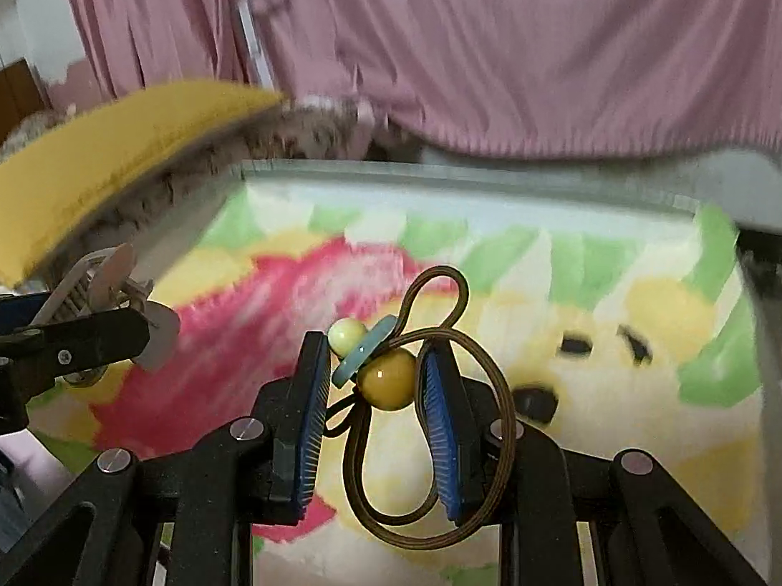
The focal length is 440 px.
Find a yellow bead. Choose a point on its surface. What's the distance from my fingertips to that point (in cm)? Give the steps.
Where the fingertips would meet: pixel (374, 356), depth: about 12.9 cm
Yellow bead: pixel (388, 379), depth: about 10.5 cm
Forward = object depth - fingertip depth = 10.5 - 12.9 = -2.4 cm
Right of the fingertips: about 0.3 cm
Down from the fingertips: about -0.1 cm
Total distance = sqrt(forward^2 + right^2 + down^2) = sqrt((-2.4)^2 + 0.3^2 + (-0.1)^2) = 2.4 cm
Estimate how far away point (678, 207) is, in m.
0.212
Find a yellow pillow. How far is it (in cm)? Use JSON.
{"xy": [22, 208], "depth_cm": 42.8}
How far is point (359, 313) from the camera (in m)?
0.220
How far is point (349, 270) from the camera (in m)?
0.251
